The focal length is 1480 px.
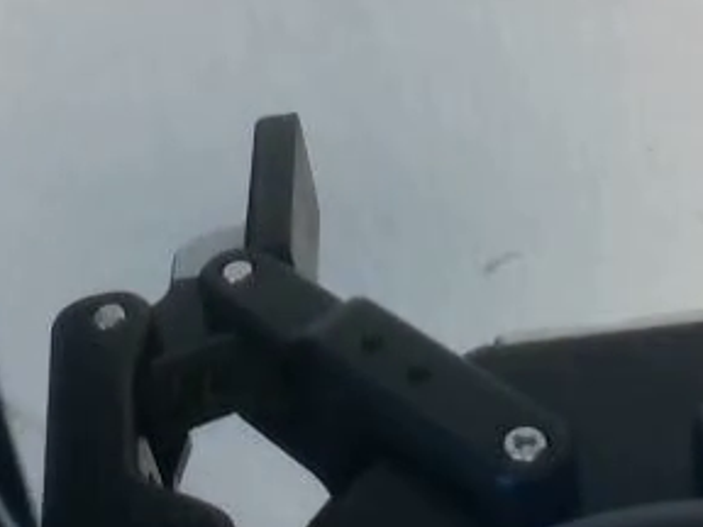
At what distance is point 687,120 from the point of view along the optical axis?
498 mm

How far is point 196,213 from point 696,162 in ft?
0.63

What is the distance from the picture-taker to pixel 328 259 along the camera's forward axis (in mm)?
574

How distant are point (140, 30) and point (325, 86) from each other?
6.9 centimetres

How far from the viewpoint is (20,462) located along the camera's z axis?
0.70 metres

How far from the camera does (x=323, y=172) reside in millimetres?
548

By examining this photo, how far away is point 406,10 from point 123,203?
14.9 cm

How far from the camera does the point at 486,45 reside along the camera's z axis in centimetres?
49.9

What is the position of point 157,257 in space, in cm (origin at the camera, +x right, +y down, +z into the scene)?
(-7.8, -0.2, 59.5)

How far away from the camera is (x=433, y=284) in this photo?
0.57m

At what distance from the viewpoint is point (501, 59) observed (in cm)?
50.2

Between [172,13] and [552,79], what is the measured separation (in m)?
0.13

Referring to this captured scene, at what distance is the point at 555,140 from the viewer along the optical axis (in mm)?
516

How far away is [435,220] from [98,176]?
0.435 feet

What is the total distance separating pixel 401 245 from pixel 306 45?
0.09m

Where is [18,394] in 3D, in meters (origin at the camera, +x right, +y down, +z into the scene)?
(-0.149, 0.058, 0.665)

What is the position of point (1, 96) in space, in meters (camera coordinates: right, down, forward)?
(-0.131, -0.063, 0.564)

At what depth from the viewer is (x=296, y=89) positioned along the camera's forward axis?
0.53 m
